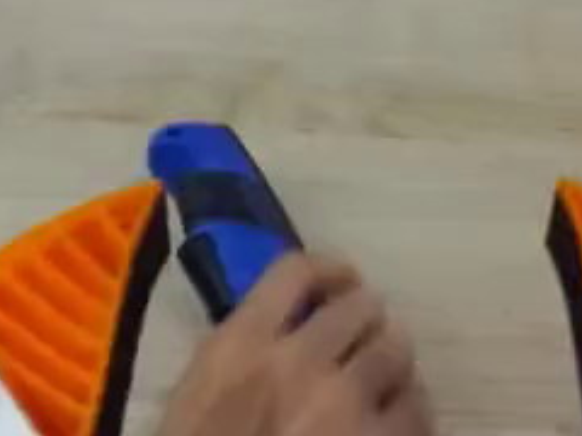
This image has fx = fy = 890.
Question: Determine the distance from the spot at pixel (x=37, y=207) to the spot at pixel (x=541, y=415).
(a) 0.268 m
(b) 0.147 m
Answer: a

Question: Quick one: depth of the spot at pixel (x=37, y=207)?
(a) 0.440 m
(b) 0.708 m
(c) 1.139 m
(d) 0.273 m
Answer: a

Question: distance from the spot at pixel (x=447, y=115) to the spot at pixel (x=287, y=30)?
(a) 0.060 m
(b) 0.091 m
Answer: b

